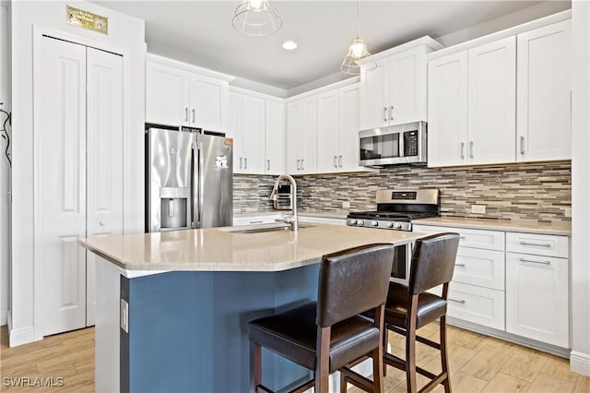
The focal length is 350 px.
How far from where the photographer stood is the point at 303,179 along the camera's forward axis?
5.30 m

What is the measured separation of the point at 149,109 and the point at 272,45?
1.43 metres

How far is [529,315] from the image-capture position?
2.51 m

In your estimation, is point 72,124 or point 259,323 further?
point 72,124

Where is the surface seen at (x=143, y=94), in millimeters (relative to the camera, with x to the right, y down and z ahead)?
(-1412, -948, 3236)

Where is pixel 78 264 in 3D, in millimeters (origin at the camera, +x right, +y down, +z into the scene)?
(-1788, 560, 2875)

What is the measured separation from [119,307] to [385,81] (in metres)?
3.21

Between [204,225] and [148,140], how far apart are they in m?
0.98

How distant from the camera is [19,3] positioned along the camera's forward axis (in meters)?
2.61

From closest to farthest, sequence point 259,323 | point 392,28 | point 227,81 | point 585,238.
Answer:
point 259,323 < point 585,238 < point 392,28 < point 227,81

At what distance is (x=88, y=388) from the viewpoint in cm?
202

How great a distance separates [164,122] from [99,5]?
1.09 metres

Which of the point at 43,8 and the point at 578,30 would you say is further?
the point at 43,8

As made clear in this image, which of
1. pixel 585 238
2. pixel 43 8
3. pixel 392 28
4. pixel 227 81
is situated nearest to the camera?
pixel 585 238

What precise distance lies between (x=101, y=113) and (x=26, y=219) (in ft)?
3.35

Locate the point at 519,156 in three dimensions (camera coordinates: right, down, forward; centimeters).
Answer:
(180, -32, 279)

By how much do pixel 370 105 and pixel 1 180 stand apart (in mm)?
3538

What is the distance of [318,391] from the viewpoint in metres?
1.23

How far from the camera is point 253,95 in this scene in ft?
15.0

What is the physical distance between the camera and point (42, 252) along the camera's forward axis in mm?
2711

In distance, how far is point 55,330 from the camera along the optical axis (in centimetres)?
276

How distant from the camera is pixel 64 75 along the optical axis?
9.17 ft
